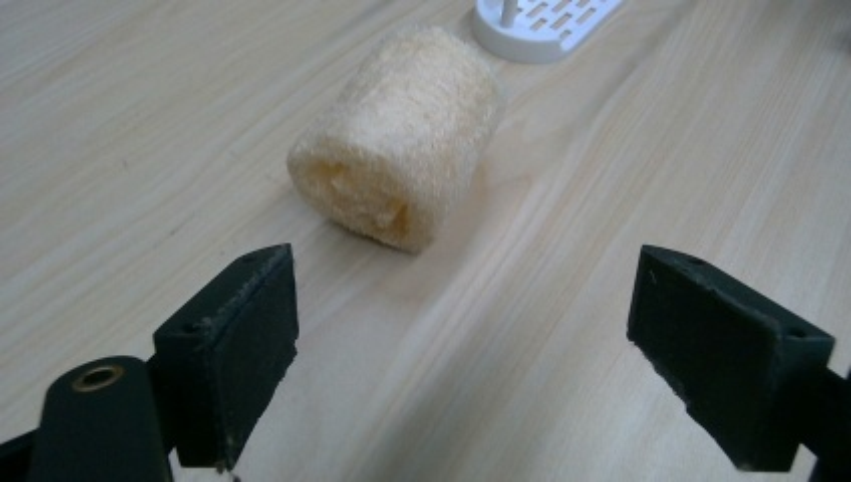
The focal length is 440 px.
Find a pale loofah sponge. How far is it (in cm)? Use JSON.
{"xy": [386, 155], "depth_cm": 13.9}
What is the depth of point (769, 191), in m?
0.208
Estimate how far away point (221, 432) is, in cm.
6.5
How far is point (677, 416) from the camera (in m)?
0.155
